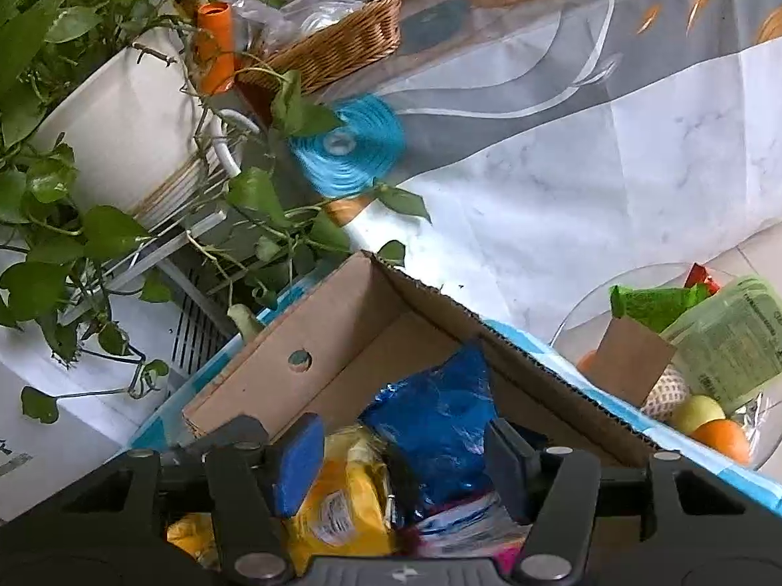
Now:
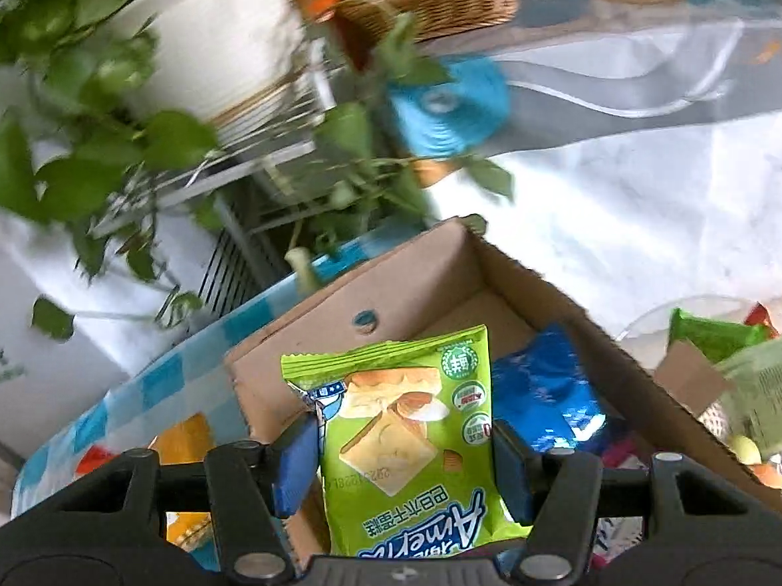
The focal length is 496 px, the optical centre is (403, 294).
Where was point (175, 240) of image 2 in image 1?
[140, 314]
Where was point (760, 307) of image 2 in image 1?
[697, 267]
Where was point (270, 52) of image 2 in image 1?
[179, 133]
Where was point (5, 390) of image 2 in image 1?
[14, 478]
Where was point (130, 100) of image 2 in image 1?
[67, 200]
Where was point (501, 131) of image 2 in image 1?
[404, 158]
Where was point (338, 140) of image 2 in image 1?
[246, 204]
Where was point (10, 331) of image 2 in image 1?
[6, 422]
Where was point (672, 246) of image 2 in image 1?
[601, 227]
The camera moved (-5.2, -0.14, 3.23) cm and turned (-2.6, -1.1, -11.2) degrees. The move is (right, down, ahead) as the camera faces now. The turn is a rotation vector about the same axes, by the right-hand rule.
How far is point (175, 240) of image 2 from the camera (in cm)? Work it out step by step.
In image 1: (140, 314)
Lens distortion: too large to triangulate
Depth ≈ 60.0 cm
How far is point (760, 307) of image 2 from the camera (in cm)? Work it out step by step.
In image 1: (697, 267)
Lens distortion: too large to triangulate
Depth ≈ 43.2 cm
